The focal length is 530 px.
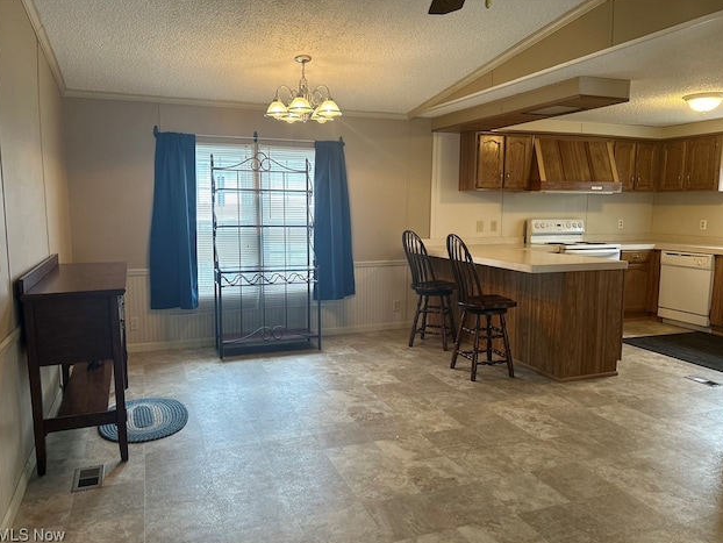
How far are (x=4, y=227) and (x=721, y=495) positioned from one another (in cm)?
330

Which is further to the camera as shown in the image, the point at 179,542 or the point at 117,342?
the point at 117,342

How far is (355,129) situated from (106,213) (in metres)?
2.39

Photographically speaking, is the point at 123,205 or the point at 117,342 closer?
the point at 117,342

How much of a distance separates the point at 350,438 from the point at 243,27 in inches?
95.8

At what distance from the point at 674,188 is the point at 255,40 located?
5157 millimetres

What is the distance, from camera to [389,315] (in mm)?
5642

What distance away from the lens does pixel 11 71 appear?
2392mm

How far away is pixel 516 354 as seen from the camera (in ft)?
14.5

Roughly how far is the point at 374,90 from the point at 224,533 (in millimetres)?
3515

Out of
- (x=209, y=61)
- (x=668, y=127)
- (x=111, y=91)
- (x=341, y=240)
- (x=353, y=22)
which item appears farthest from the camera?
(x=668, y=127)

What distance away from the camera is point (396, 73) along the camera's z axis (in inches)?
159

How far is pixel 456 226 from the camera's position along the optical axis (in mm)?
5724

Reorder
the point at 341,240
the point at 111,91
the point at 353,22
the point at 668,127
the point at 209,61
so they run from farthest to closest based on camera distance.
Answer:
the point at 668,127 → the point at 341,240 → the point at 111,91 → the point at 209,61 → the point at 353,22

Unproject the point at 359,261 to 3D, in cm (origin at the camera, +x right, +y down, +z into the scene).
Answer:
(-2, -11, 542)

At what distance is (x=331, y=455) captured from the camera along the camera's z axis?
109 inches

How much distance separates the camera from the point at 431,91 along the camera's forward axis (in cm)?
452

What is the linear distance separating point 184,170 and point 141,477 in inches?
111

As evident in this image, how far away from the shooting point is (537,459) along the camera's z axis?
8.96ft

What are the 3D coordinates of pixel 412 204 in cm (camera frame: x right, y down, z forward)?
(52, -70, 554)

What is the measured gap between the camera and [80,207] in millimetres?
4458

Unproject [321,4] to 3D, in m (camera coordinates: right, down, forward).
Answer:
(-0.21, -1.41, 2.83)
